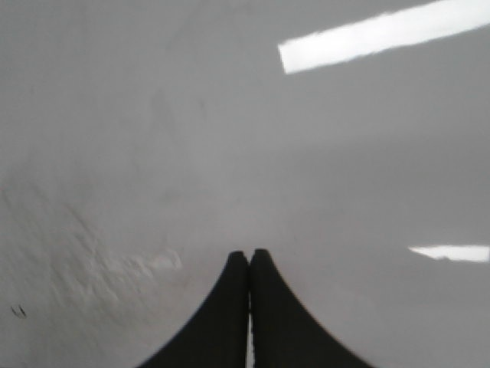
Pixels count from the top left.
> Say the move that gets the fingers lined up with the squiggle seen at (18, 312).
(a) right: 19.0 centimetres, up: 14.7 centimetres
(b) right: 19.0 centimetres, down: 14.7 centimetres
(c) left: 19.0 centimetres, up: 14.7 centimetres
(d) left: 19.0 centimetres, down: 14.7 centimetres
d
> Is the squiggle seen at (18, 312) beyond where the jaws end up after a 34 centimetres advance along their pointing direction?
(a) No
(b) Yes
a
